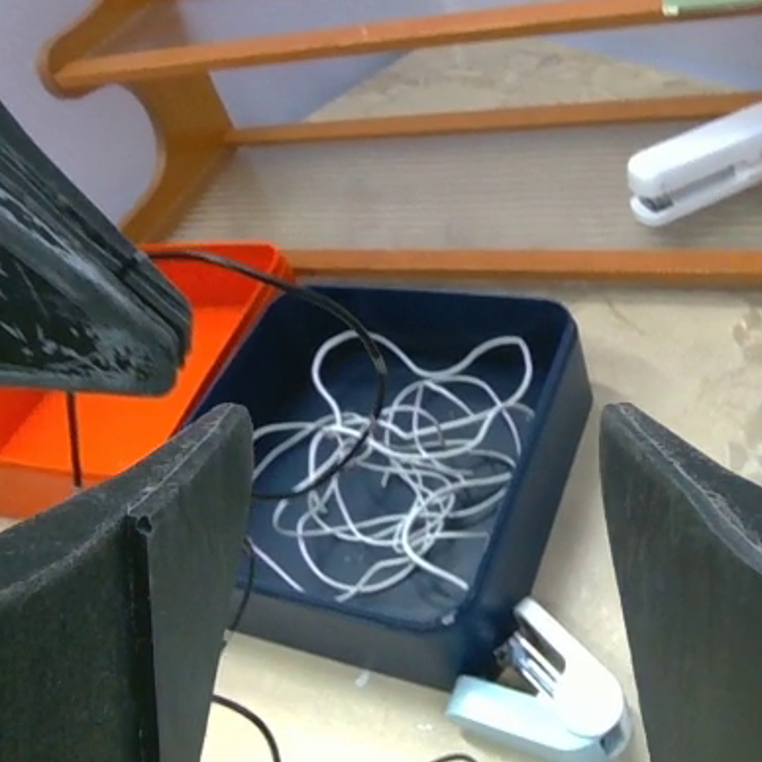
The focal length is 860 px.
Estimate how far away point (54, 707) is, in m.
0.071
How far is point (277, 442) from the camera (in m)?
0.488
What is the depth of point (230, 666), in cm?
39.9
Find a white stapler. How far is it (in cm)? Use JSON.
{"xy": [725, 156], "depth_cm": 49.3}
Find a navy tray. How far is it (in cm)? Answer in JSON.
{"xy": [419, 633], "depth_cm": 32.6}
